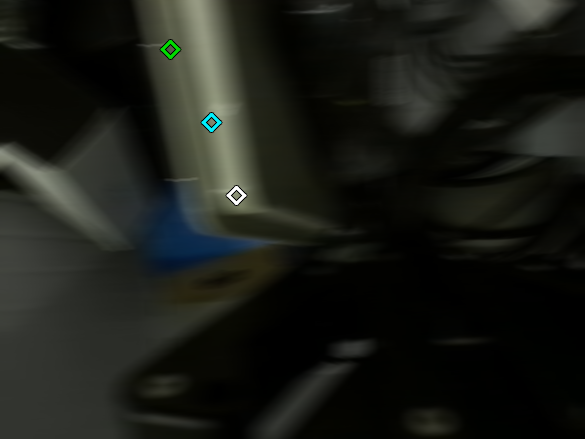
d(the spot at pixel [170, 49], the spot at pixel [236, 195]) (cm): 4.8
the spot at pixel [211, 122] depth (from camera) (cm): 14.7
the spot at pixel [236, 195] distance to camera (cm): 15.1
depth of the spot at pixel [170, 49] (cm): 13.7
